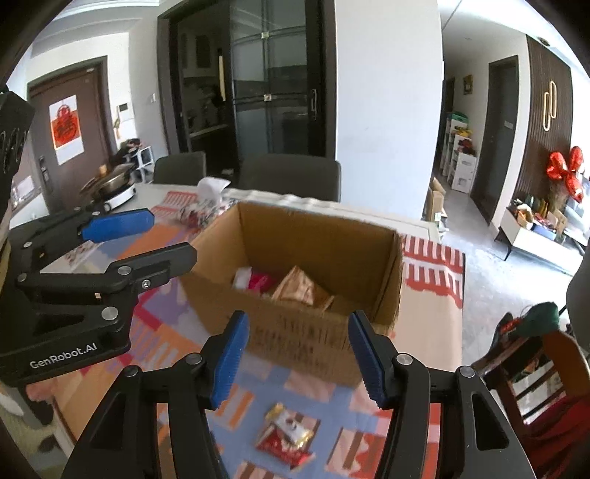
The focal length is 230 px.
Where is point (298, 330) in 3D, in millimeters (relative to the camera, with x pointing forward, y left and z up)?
(189, 0, -67)

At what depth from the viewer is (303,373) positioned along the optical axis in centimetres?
26.6

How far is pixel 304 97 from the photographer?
1.195 meters

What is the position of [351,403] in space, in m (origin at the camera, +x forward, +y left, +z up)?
(0.229, -0.064, -0.184)

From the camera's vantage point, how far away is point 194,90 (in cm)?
208.4

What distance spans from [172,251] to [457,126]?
4.166 m

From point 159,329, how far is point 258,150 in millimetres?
1547

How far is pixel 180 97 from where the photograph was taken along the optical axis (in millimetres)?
1491

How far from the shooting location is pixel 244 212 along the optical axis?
32.3cm

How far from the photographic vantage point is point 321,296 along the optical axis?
34.1cm

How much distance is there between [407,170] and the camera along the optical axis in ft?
3.803

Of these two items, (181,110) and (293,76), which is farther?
(181,110)

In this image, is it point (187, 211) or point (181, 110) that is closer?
point (187, 211)

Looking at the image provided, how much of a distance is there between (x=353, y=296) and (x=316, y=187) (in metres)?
0.442

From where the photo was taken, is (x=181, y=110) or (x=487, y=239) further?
(x=487, y=239)

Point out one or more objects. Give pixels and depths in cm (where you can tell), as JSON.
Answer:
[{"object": "brown packet", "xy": [301, 287], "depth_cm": 32.4}, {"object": "cooking pot", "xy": [114, 184], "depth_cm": 68.7}, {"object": "wooden chair", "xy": [531, 372]}]

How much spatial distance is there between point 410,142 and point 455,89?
3880 mm

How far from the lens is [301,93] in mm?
1185
